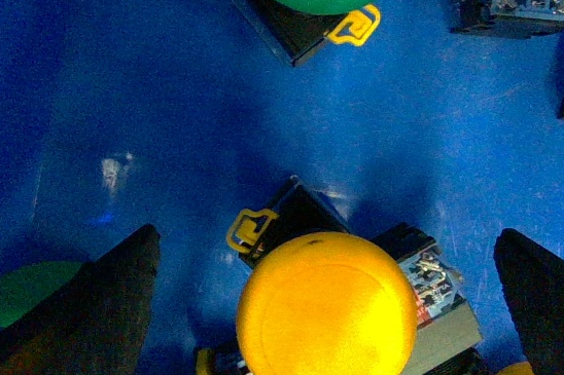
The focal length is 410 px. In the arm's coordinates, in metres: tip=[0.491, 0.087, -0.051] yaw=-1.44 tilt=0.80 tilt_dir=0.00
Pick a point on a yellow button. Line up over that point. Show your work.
Yellow button: pixel (325, 313)
Where the gripper would land: (321, 235)
Offset right in the image ≈ -0.003 m
Offset up in the image ≈ -0.017 m
Image right, in the arm's axes = (cos(yaw), sin(yaw)) = (cos(-1.44), sin(-1.44)) = (0.130, -0.991)
Image up, in the arm's axes = (-sin(yaw), cos(yaw)) = (0.991, 0.130)
Move = offset right × image right + offset up × image up = -0.003 × (0.130, -0.991) + (-0.017) × (0.991, 0.130) = (-0.017, 0.001) m
New position = tip + move = (0.491, 0.087) + (-0.017, 0.001) = (0.474, 0.088) m
Distance to move = √((-0.017)² + 0.001²) = 0.017 m
Lined up already (within 0.02 m)? 0.017 < 0.02, so yes
